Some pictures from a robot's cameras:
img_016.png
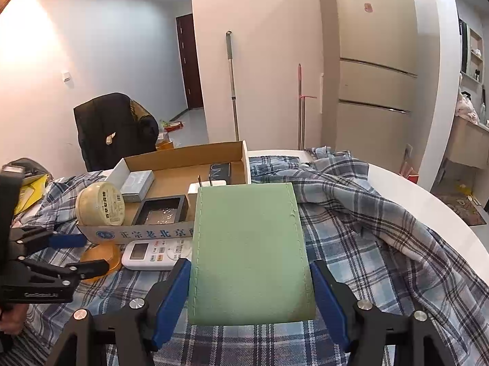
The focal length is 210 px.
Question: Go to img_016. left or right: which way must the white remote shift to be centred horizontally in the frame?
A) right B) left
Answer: A) right

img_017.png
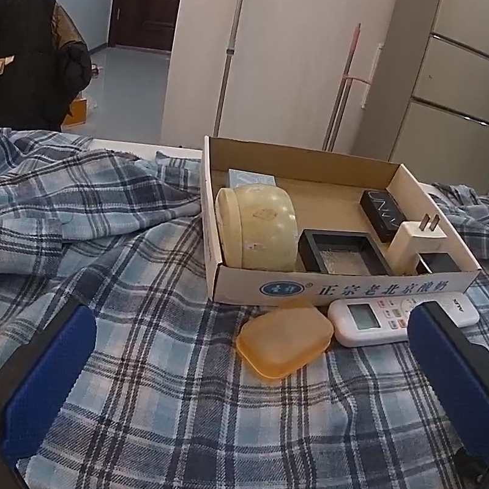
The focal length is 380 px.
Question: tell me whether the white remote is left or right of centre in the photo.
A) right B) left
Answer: A) right

